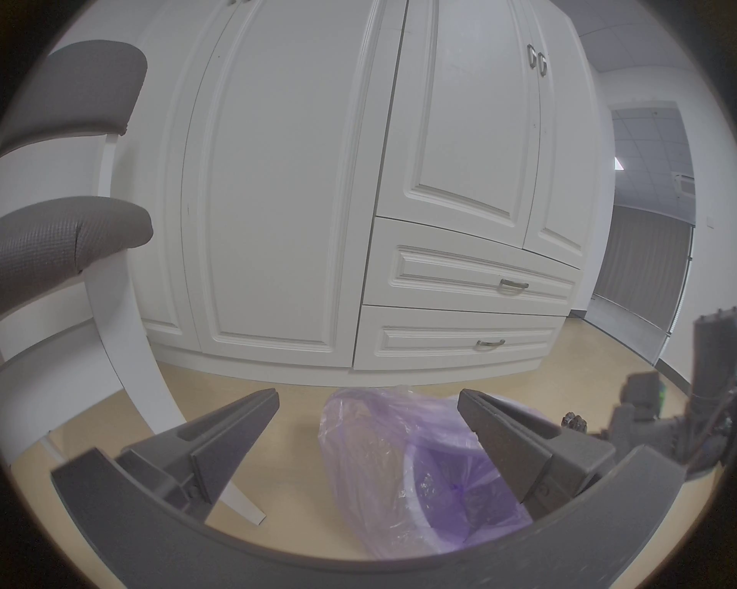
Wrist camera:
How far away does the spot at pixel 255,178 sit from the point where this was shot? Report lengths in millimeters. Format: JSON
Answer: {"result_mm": 301}
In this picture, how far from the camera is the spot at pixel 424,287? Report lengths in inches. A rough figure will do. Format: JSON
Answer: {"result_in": 17}
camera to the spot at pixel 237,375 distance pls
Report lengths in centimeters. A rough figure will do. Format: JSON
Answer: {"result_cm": 46}
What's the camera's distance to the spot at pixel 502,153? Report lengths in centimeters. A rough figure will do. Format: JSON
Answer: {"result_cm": 34}
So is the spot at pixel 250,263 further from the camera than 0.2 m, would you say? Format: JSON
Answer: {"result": true}
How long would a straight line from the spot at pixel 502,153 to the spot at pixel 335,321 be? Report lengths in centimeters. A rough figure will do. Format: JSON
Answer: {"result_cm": 54}
